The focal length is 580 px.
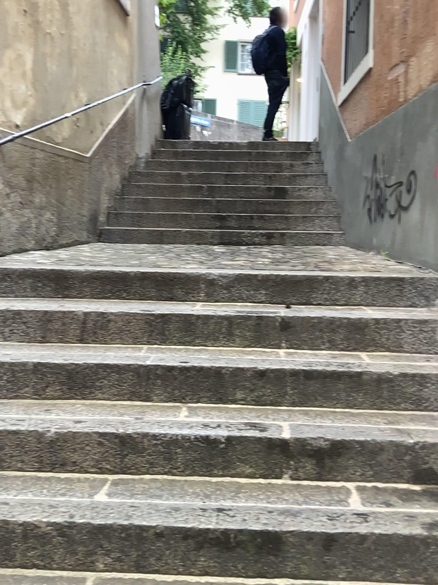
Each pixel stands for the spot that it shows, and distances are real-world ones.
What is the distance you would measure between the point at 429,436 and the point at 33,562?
1.34 meters

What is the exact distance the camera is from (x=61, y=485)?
1965 millimetres

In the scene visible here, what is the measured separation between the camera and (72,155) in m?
4.60

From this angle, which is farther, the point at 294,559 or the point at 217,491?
the point at 217,491

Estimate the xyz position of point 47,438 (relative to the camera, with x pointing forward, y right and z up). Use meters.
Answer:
(2.09, -0.60, -0.51)

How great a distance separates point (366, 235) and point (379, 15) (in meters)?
1.48

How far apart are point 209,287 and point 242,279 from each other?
177 mm

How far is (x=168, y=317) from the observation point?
2.64 m

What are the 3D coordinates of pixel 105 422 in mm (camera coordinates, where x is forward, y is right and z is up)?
(2142, -412, -470)

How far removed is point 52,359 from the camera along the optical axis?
2.38 meters

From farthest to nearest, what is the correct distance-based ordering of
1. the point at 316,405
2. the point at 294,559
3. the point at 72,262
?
the point at 72,262, the point at 316,405, the point at 294,559

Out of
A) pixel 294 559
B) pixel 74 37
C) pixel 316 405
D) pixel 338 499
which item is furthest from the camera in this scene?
pixel 74 37

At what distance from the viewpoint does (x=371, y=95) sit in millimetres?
4014

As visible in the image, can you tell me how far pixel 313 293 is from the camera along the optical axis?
2.84 meters

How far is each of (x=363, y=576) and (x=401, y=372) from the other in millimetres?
852

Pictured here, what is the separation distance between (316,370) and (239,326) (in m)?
0.43

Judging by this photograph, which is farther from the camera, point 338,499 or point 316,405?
point 316,405

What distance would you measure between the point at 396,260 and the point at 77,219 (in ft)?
8.64

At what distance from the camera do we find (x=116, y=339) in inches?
102

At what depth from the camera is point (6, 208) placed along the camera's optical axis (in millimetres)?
3559

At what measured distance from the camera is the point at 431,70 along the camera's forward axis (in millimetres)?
3196

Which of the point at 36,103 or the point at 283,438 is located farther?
the point at 36,103

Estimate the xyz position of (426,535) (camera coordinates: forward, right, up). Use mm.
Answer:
(1739, 612, -715)
